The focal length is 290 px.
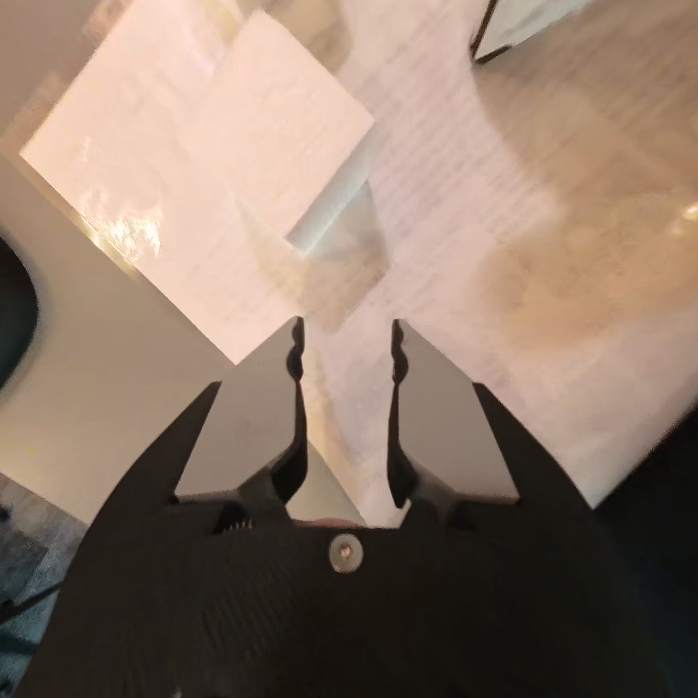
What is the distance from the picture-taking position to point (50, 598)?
3.942 feet

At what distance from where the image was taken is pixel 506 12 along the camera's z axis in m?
0.11

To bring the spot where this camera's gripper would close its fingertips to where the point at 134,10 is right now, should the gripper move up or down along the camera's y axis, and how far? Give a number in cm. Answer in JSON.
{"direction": "up", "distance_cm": 13.6}

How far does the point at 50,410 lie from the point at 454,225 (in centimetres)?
24.5

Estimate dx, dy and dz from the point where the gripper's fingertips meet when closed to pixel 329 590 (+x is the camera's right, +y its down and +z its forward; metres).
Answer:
(-0.003, 0.053, -0.107)

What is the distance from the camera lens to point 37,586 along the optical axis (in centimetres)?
119.4

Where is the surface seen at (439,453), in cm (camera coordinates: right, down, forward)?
(2.2, 2.5, 7.1)

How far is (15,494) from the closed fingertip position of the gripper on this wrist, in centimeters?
168.5

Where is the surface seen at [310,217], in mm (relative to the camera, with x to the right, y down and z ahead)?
(-14, -49, 110)

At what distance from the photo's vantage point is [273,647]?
40 millimetres

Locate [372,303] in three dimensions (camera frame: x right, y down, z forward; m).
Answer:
(0.012, -0.023, 0.149)

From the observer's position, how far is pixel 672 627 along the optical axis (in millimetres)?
122

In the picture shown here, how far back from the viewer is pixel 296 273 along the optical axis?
5.91 inches

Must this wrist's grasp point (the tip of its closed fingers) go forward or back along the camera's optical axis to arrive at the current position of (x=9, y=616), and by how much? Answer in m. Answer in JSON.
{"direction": "forward", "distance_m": 0.857}

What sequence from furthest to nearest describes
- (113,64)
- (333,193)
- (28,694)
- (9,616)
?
1. (9,616)
2. (113,64)
3. (333,193)
4. (28,694)

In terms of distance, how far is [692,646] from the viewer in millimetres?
118

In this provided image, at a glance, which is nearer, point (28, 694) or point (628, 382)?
point (28, 694)

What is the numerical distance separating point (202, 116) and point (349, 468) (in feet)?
0.54

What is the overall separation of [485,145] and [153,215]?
16.3cm

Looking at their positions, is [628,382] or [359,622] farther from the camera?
[628,382]

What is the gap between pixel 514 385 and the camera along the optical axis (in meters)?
0.14

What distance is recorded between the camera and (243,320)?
15.6 centimetres

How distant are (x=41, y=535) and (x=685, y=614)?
5.890 feet

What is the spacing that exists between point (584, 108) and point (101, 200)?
229mm

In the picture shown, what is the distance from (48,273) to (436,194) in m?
0.20

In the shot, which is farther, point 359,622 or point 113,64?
point 113,64

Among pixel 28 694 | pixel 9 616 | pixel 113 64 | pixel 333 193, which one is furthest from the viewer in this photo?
pixel 9 616
